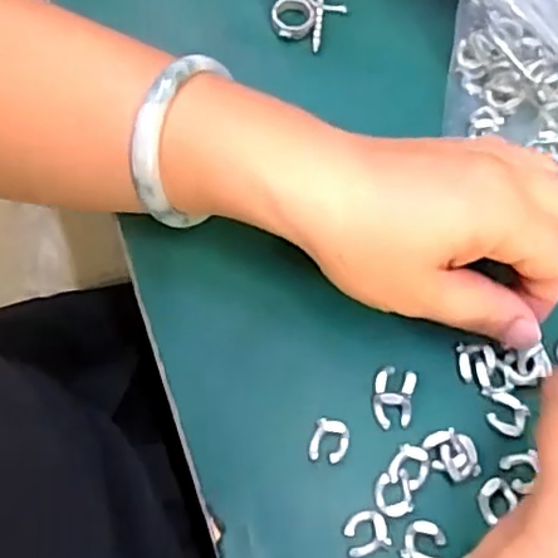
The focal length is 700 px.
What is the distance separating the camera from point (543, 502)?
0.678 ft

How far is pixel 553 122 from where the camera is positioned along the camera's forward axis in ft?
1.063

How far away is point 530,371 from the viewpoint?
0.284 metres

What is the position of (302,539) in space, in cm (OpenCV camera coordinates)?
(0.9, 9.3, 26.9)

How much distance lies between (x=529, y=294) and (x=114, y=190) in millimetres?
169

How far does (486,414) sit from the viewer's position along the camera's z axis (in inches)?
11.11

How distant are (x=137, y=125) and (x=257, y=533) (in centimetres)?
15.5

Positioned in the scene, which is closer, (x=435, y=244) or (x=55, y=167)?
(x=435, y=244)

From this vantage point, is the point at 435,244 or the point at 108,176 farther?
the point at 108,176

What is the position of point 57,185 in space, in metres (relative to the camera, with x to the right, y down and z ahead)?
(-0.089, -0.039, 0.285)

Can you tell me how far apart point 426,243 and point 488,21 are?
0.148 meters

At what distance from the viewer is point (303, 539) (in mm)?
269

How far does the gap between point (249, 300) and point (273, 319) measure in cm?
1.3

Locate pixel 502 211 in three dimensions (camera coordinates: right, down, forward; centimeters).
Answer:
(7.7, -2.3, 23.4)

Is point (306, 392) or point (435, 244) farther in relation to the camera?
point (306, 392)

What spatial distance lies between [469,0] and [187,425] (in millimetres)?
231

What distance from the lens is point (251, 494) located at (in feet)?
0.902

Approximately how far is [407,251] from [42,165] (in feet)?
0.484

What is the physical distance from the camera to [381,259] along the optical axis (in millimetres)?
241

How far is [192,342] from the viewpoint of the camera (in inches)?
11.70

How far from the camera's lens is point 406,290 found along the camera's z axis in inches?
9.71
